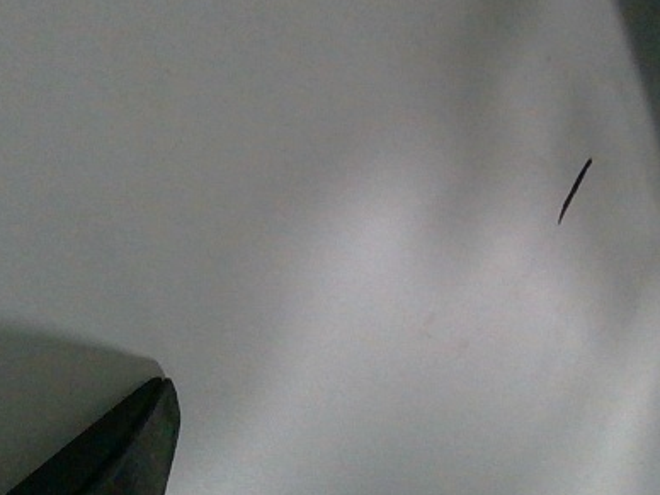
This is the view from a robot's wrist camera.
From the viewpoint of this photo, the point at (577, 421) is 9.8 inches away.
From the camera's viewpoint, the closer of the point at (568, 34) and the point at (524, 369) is the point at (568, 34).
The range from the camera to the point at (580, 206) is 7.9 inches.
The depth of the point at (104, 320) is 3.7 inches.
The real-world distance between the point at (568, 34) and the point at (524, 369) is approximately 3.8 inches.
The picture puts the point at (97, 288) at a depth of 3.6 inches.
